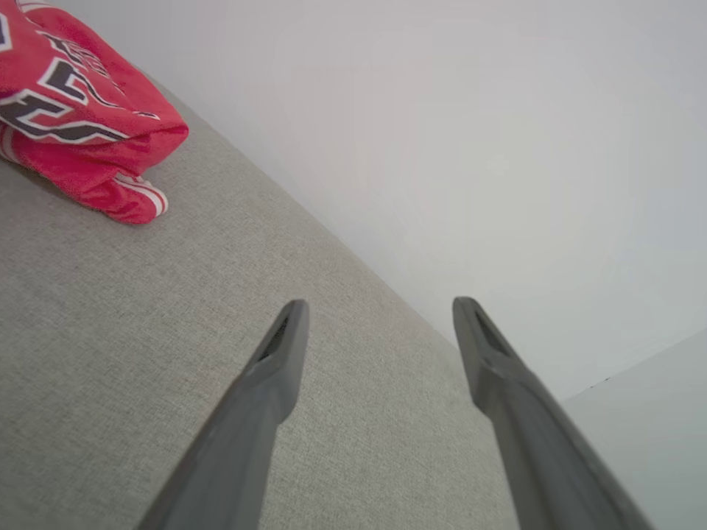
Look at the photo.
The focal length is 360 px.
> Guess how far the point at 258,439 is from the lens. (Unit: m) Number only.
0.070
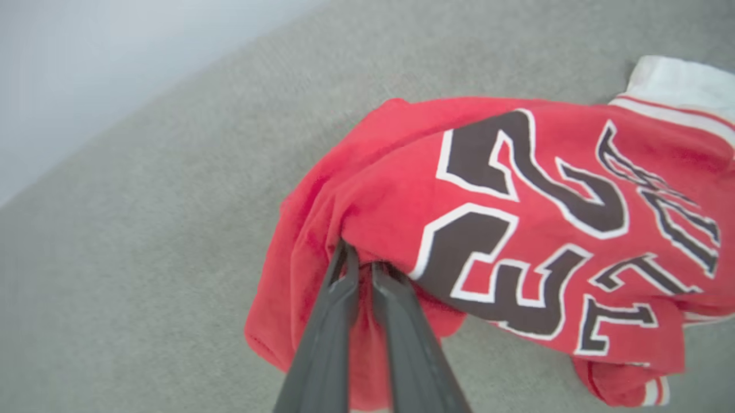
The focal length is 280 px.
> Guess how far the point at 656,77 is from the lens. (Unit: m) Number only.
0.218
